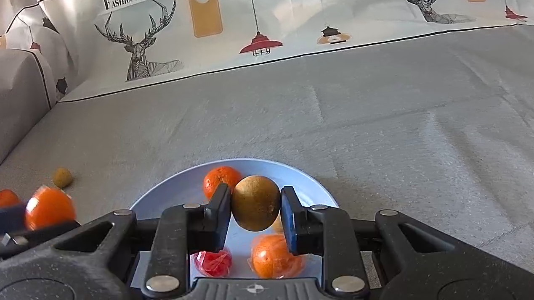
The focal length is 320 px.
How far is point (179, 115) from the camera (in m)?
0.456
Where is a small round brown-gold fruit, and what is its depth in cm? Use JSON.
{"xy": [255, 198], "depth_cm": 13.0}
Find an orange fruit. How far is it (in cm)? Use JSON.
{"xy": [49, 205], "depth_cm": 16.4}
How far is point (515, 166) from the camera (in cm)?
24.3
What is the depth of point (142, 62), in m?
0.620
